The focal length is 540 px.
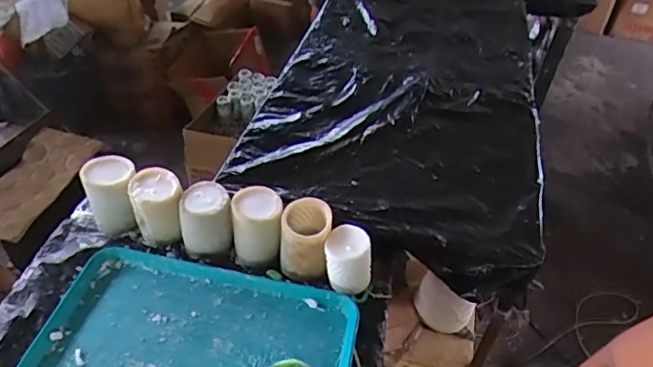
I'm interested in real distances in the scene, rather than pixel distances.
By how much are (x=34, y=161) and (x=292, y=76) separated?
854 mm

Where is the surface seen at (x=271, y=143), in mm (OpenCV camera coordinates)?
(-110, -79, 1066)

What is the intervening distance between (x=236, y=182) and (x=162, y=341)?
1.043ft

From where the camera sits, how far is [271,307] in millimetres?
825

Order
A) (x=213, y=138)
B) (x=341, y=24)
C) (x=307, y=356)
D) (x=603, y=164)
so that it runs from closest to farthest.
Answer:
(x=307, y=356) < (x=341, y=24) < (x=213, y=138) < (x=603, y=164)

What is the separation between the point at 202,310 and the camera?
81.4cm

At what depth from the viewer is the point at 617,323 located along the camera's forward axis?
5.655 feet

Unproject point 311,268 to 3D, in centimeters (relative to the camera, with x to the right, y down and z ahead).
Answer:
(-2.3, 13.4, 84.7)

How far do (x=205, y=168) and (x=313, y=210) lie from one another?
905 mm

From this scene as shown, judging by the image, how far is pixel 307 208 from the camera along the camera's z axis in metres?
0.867

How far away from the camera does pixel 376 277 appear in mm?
872

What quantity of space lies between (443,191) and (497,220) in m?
0.112

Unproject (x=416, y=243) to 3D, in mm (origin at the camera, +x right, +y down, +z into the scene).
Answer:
(157, 104, 928)

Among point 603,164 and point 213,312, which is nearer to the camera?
point 213,312

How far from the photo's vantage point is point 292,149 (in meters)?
1.054

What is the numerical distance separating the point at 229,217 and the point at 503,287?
48.6cm

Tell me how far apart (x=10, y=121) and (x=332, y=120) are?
5.268 ft

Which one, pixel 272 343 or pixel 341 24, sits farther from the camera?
pixel 341 24

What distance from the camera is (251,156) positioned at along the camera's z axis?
1.022 m

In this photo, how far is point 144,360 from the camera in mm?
749

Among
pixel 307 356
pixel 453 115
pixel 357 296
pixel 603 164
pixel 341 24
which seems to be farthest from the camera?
pixel 603 164

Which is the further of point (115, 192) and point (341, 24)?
point (341, 24)

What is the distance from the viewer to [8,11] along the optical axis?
59.91 inches
